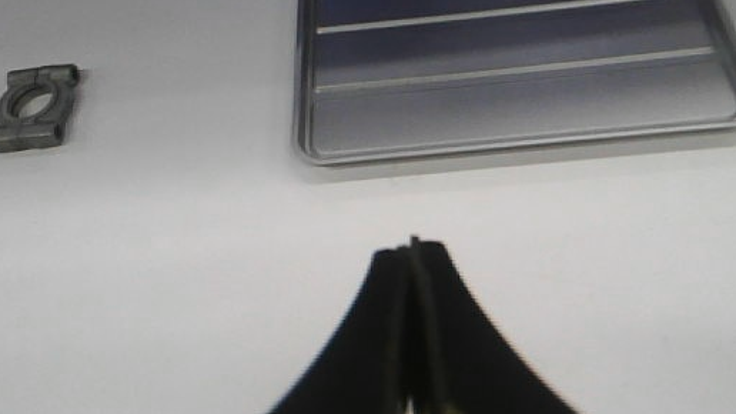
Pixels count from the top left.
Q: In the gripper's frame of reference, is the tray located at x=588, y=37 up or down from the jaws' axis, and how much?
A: 3.1 cm down
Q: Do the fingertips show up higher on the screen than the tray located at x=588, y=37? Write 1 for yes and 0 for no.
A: 0
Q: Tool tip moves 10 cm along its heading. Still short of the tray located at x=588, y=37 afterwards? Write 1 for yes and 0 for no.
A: 1
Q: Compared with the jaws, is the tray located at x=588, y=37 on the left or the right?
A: right
